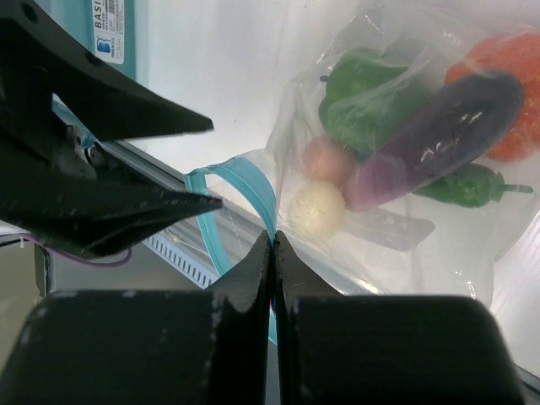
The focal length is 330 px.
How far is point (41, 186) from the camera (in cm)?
13.1
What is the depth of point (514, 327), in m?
0.288
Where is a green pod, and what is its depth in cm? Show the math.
Position in the image: (473, 186)
Edge pixels: (467, 165), (478, 207)
Size in pixels = √((478 - 467)² + (207 - 165)²) = 43 px
Actual size ≈ 3.6 cm
Depth = focal length · actual size / size in pixels = 330 · 3.6 / 43 = 27.6 cm
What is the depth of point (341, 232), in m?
0.357
